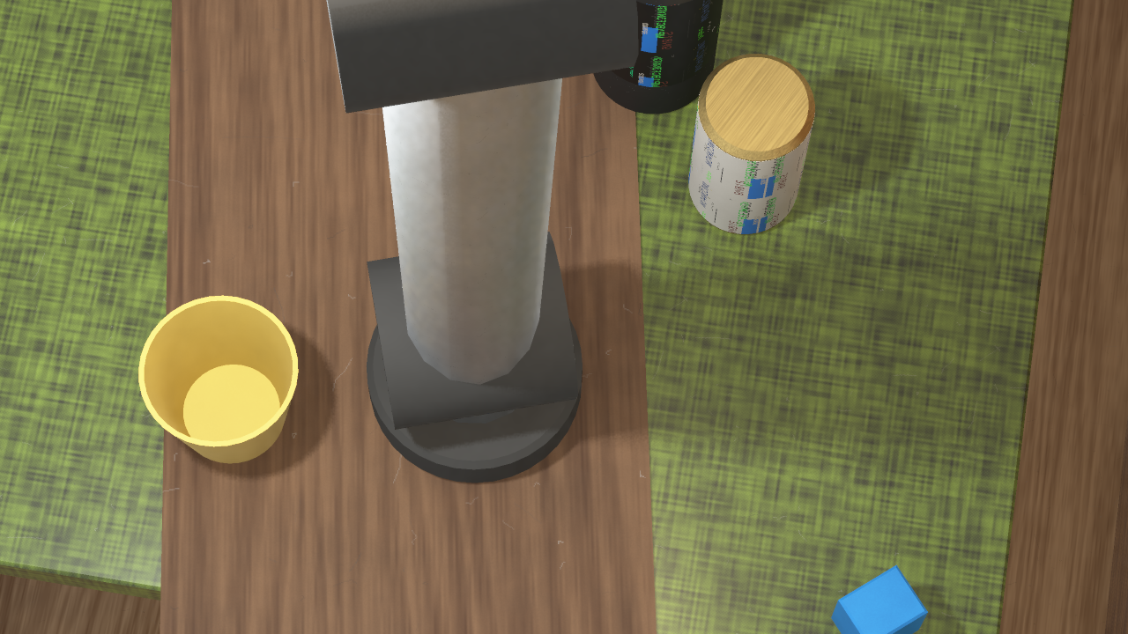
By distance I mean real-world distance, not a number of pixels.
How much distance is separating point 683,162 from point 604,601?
27.7 cm

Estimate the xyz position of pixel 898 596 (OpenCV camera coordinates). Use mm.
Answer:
(186, 156, 1606)

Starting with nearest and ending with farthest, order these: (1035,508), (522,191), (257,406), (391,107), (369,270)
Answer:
(391,107)
(522,191)
(369,270)
(257,406)
(1035,508)

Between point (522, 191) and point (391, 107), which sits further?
point (522, 191)

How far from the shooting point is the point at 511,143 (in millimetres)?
1124

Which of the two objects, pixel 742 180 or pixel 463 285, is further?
pixel 742 180

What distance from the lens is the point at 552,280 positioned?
5.135ft

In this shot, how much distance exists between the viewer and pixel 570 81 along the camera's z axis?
175.7 centimetres

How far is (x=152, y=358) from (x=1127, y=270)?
4.394 feet

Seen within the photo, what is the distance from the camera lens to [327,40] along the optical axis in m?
1.765

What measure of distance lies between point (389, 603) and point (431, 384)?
15.4 centimetres

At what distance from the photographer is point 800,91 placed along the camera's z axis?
1625 millimetres

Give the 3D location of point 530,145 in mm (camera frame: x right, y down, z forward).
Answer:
(-13, -68, 1148)

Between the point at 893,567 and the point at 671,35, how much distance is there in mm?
326

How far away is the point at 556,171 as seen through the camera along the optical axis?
1737 mm

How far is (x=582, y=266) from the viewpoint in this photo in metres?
1.716

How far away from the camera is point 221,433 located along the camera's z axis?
65.96 inches
